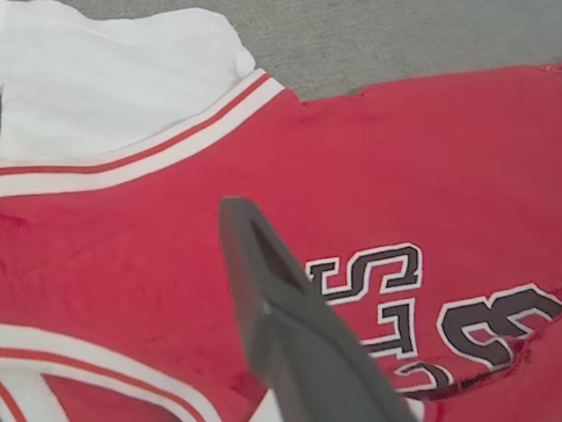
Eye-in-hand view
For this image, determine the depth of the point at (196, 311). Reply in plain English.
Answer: 26.3 cm.
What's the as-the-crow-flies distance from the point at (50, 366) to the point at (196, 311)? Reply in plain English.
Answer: My estimate is 6.9 cm.
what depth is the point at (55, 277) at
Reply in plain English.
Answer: About 23.2 cm from the camera.
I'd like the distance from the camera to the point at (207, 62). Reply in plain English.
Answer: It's about 30.3 cm away.
